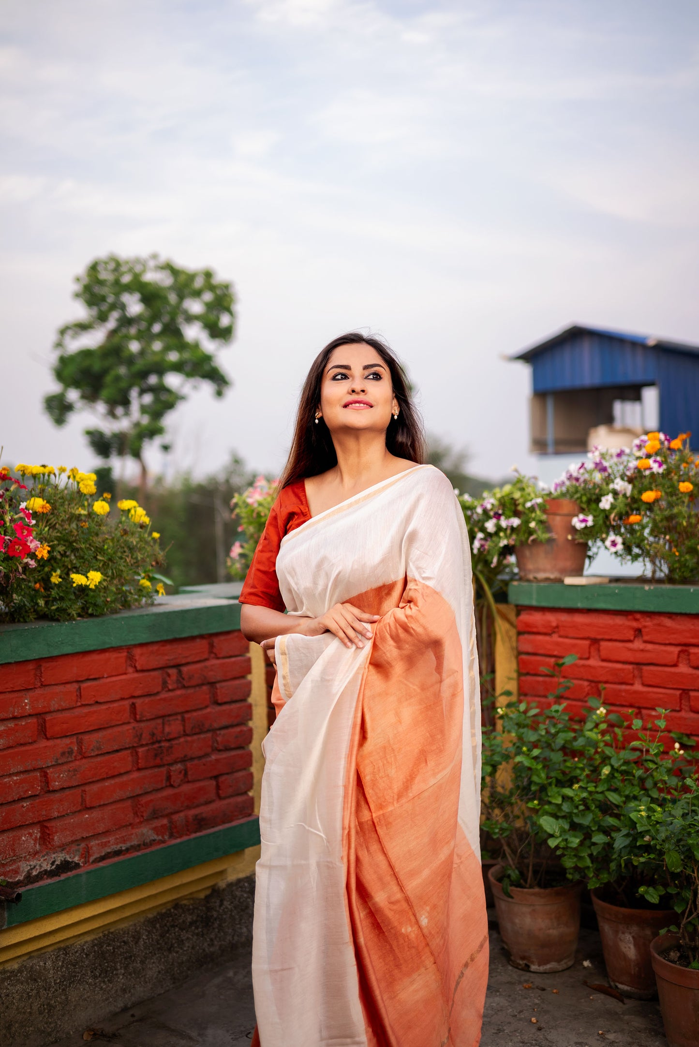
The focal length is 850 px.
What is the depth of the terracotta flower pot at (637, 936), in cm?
294.9
